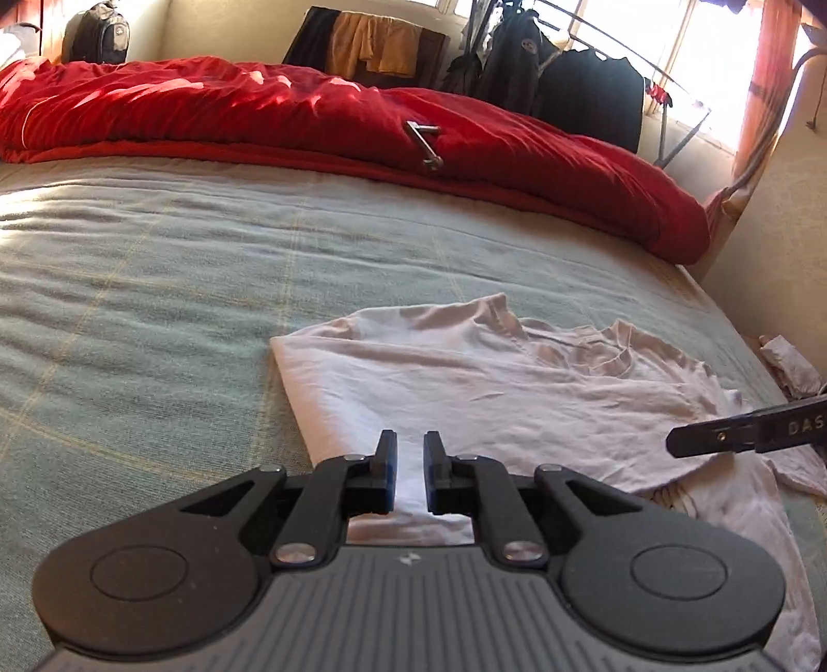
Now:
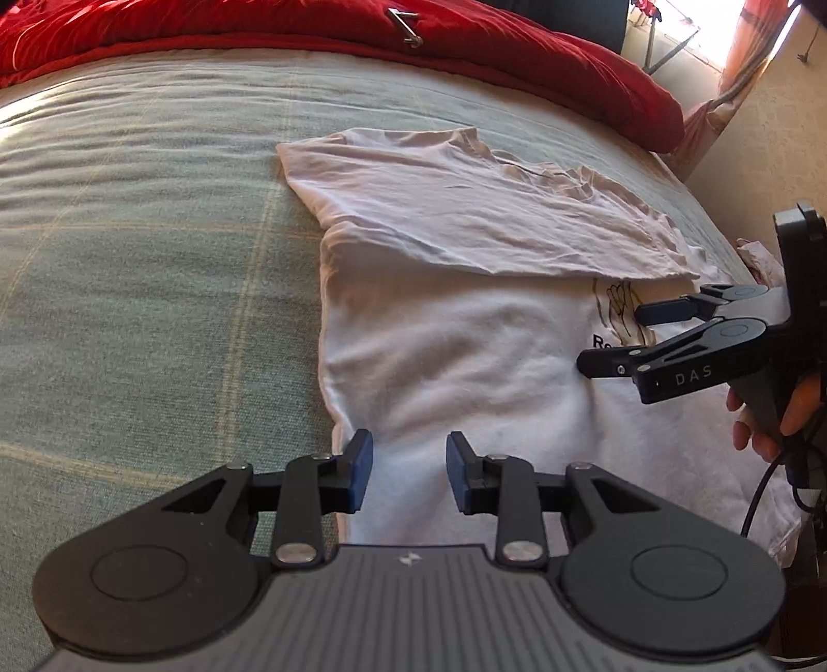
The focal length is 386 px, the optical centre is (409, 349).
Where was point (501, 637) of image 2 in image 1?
on the gripper
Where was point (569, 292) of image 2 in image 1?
hidden
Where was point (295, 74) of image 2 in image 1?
[302, 208]
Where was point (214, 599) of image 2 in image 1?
on the gripper
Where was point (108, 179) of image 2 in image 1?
[79, 361]
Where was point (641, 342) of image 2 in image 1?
hidden
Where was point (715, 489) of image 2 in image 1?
out of view
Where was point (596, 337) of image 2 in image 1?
hidden
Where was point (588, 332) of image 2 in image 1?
hidden
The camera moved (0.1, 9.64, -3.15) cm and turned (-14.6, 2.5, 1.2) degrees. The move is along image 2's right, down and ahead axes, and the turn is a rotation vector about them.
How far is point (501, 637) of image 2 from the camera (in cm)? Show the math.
In image 1: it moves with the camera, so can't triangulate
Estimated depth ~ 4.1 cm
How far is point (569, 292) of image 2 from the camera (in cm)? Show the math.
In image 1: hidden, so can't triangulate
Estimated depth ~ 25.8 cm
